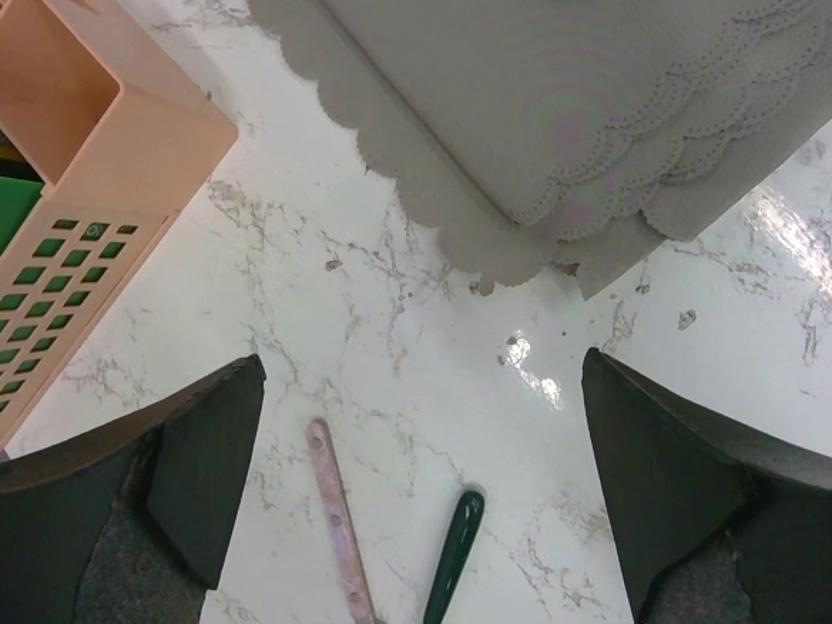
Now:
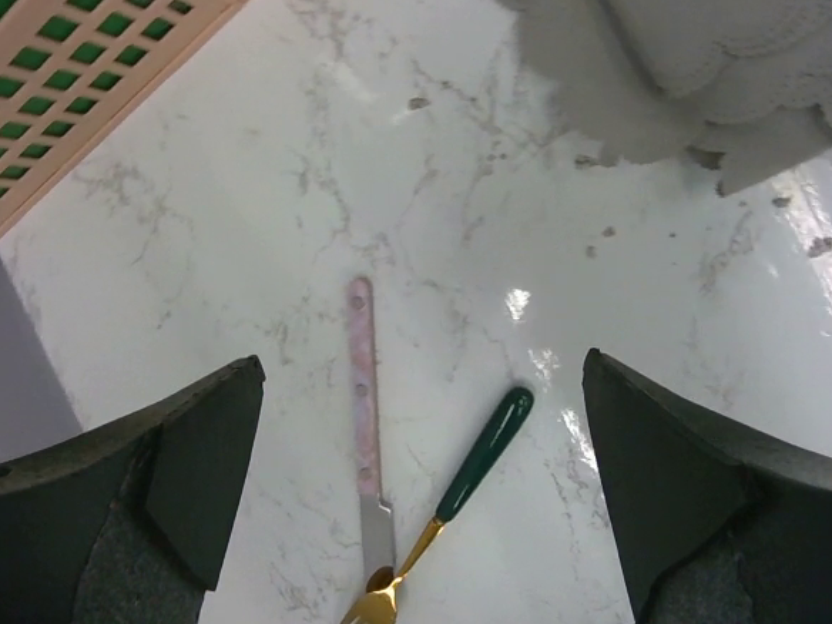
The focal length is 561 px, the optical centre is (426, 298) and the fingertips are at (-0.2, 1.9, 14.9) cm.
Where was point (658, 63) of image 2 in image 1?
[509, 203]
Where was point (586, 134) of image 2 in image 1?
[464, 270]
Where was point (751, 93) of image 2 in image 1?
[587, 211]
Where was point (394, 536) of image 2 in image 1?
out of view
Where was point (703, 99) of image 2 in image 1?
[551, 223]
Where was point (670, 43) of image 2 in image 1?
[514, 185]
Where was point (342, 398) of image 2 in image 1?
[322, 530]
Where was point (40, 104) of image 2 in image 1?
[25, 331]
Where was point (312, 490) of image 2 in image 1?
[313, 622]
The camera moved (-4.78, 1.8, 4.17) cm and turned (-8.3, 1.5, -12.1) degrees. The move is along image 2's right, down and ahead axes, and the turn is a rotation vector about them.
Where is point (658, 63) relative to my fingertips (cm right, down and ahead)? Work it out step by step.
Same point in image 1: (509, 203)
Lens distortion: small
With the camera's turn undone = (509, 203) rotated by (8.3, -1.5, 12.1) degrees = (524, 137)
Shift in x = 524 - 658 = -134 px
Pixels from centre = 524 - 426 = 98 px
Depth = (focal length × move right - pixels from centre × move ahead) / shift = (561 × (-4.78) - 98 × 4.17) / (-134) = (-2681.58 - 408.66) / (-134) = -3090.24 / (-134) = 23.1 cm
Right of the camera ≈ 9.7 cm
Down from the camera ≈ -9.8 cm
From the fingertips = (right, down, depth) - fingertips = (9.7, -9.8, 23.1) - (-0.2, 1.9, 14.9) = (9.9, -11.7, 8.2) cm
Is that point where the fingertips would close? no
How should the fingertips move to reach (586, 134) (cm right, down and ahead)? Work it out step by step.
Same point in image 1: (464, 270)
Lens distortion: small
With the camera's turn undone = (464, 270) rotated by (8.3, -1.5, 12.1) degrees = (464, 195)
Shift in x = 464 - 586 = -122 px
Pixels from centre = 464 - 426 = 38 px
Depth = (focal length × move right - pixels from centre × move ahead) / shift = (561 × (-4.78) - 38 × 4.17) / (-122) = (-2681.58 - 158.46) / (-122) = -2840.04 / (-122) = 23.3 cm
Right of the camera = (x - centre x) × depth / focal length = (586 - 426) × 23.3 / 561 = 6.6 cm
Down from the camera = (y - centre y) × depth / focal length = (134 - 298) × 23.3 / 561 = -6.8 cm
From the fingertips = (right, down, depth) - fingertips = (6.6, -6.8, 23.3) - (-0.2, 1.9, 14.9) = (6.8, -8.7, 8.4) cm
Is that point where the fingertips would close? no
